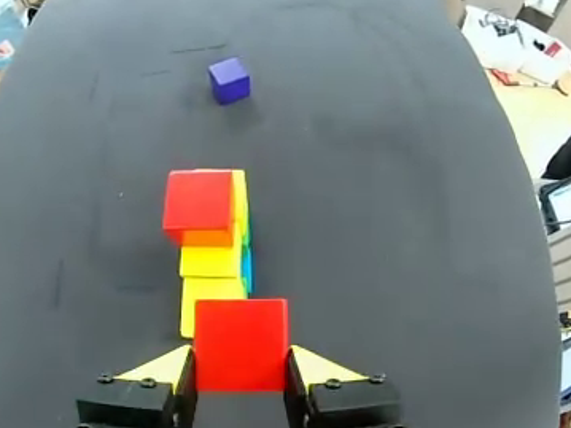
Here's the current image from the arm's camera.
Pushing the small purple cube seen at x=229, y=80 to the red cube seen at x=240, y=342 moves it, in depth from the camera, closer
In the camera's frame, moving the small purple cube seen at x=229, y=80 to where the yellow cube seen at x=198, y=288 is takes 1.2 centimetres left, 16.8 centimetres down and 12.3 centimetres back.
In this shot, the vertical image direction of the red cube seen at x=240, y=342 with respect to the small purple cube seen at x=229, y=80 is down.
